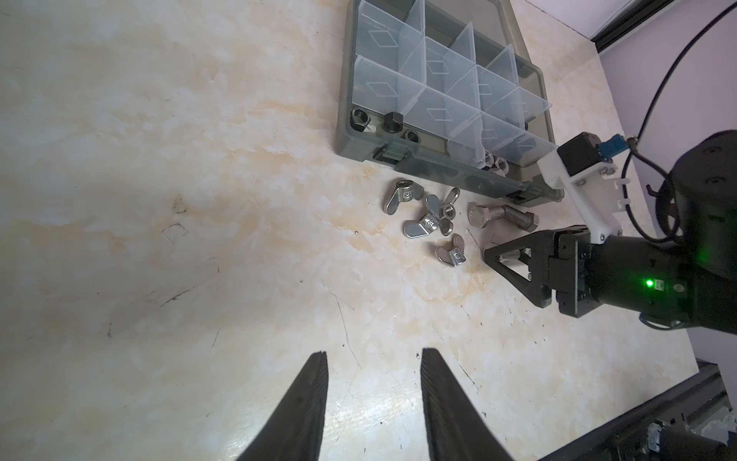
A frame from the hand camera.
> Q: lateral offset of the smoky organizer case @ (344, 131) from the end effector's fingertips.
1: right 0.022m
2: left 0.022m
2
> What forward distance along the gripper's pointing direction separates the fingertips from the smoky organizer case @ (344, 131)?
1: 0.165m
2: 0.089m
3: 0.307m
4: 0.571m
1
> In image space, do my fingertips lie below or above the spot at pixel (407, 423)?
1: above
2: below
1
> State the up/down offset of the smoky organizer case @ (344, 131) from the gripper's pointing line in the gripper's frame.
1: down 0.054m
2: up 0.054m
2
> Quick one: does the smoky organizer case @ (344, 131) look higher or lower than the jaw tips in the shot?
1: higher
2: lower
1
